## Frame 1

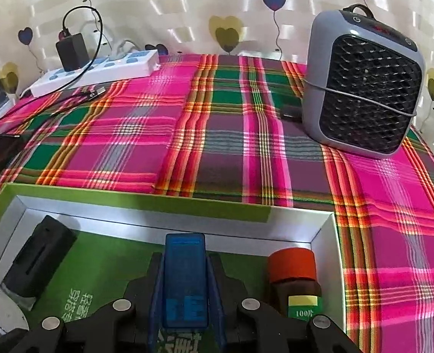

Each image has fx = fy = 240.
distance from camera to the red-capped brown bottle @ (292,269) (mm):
102
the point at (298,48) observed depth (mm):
370
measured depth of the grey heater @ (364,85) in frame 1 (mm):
156
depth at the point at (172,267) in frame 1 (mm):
110
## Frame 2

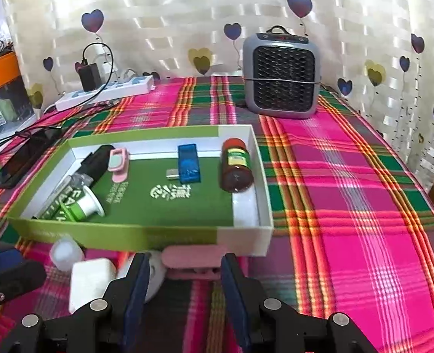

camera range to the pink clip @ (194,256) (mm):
148
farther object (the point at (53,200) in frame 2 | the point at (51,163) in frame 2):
point at (51,163) in frame 2
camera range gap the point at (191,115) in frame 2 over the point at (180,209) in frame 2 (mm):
154
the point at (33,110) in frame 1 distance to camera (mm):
299
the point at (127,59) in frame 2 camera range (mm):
524
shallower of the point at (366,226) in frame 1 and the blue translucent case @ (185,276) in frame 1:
blue translucent case @ (185,276) in frame 1
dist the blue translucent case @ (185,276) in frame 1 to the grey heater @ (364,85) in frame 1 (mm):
193
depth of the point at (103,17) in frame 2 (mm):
434
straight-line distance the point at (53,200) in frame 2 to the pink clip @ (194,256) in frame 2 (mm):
158
